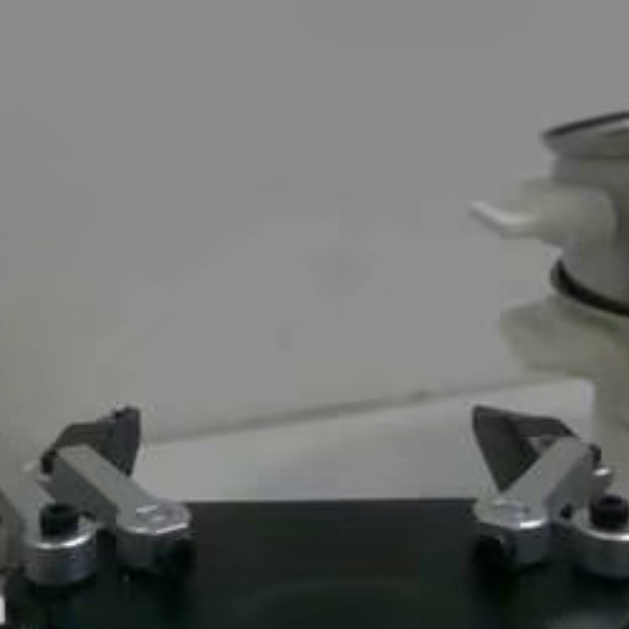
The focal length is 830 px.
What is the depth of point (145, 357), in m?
0.703
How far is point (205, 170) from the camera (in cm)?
67.9
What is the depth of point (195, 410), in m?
0.708
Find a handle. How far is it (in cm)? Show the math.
Pixel: (564, 215)
Endpoints: (489, 202), (614, 224)
Apparent size = sqrt((614 - 489)^2 + (224 - 202)^2) = 127 px
Real size: about 5.7 cm
Distance = focal length * real size / apparent size = 830 * 5.7 / 127 = 37.3 cm
